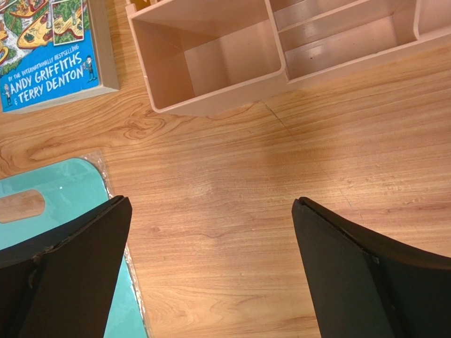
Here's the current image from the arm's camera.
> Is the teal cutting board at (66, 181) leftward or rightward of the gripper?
left
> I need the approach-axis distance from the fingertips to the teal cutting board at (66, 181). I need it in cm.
11.3 cm
